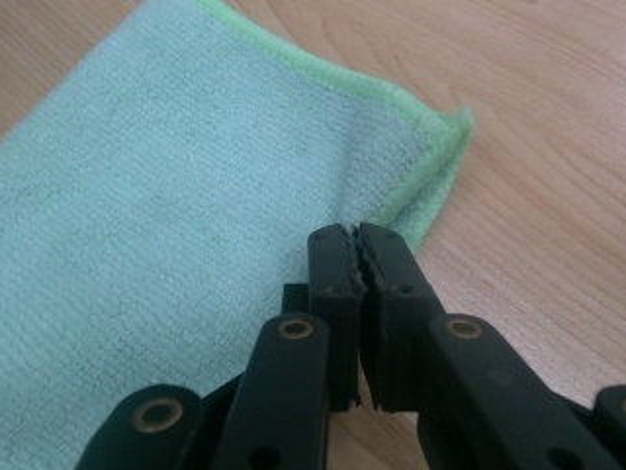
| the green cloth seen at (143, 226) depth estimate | 0.099 m |
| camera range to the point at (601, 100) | 0.132 m |
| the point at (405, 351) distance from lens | 0.072 m |
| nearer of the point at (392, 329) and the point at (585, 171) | The point at (392, 329) |
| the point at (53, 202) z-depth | 0.103 m |
